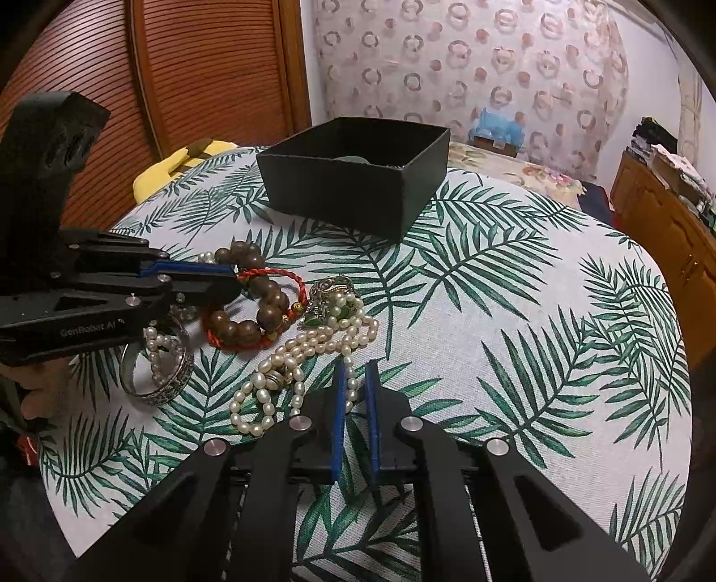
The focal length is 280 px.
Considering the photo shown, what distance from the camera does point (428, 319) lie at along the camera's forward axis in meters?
0.148

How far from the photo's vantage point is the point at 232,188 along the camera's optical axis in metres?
0.283

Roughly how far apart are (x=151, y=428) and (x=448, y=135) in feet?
1.023

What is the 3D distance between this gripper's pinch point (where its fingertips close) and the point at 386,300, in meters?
0.050

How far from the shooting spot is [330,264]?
0.596 ft

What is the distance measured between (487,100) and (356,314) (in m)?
2.042

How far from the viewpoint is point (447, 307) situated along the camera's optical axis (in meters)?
0.152

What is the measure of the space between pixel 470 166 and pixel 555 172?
1.588 ft

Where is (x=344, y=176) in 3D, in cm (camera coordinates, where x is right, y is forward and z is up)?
(-0.8, 17.0, 8.3)

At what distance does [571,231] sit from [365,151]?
22.6cm

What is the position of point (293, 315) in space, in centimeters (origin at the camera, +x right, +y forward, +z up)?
(-3.5, 15.2, -0.8)

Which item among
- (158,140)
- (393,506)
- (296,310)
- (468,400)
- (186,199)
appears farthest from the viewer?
(158,140)

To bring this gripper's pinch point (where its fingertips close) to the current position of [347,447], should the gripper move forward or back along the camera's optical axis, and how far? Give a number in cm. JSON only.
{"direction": "back", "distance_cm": 2.2}

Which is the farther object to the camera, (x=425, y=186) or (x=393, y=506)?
(x=425, y=186)

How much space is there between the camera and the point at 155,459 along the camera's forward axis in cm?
9.9

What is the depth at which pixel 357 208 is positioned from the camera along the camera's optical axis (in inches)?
7.30

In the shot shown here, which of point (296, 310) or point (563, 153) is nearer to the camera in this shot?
point (296, 310)

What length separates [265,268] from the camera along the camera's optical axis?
0.573ft

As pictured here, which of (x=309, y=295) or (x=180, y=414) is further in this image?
(x=309, y=295)

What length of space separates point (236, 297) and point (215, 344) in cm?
3.1

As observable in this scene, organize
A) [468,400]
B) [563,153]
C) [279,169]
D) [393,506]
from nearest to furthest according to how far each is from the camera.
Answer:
[393,506]
[468,400]
[279,169]
[563,153]

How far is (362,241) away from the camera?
195 millimetres

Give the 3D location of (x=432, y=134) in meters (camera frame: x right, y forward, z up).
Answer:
(0.072, 0.221, 0.160)

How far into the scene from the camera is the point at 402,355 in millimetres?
135

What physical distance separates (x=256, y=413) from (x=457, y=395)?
0.096 meters

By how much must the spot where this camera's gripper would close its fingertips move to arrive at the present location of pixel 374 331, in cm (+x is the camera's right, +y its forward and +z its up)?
(0.8, 1.5, 2.1)

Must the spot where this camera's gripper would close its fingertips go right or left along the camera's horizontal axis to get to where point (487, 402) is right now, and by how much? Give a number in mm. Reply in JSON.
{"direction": "right", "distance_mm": 61}
